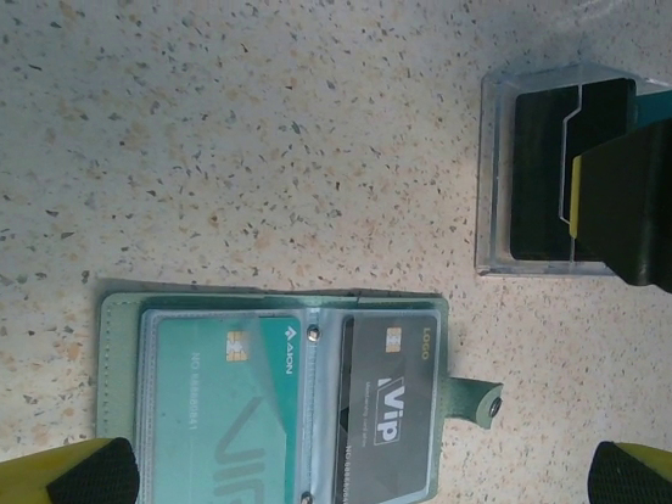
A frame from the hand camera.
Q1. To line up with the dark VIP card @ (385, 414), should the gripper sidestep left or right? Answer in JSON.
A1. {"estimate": "right"}

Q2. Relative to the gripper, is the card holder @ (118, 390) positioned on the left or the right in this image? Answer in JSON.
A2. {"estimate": "left"}

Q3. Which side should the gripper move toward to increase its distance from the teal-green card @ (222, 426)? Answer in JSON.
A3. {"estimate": "right"}

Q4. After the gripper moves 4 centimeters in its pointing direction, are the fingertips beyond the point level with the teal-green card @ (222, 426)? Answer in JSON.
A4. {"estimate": false}

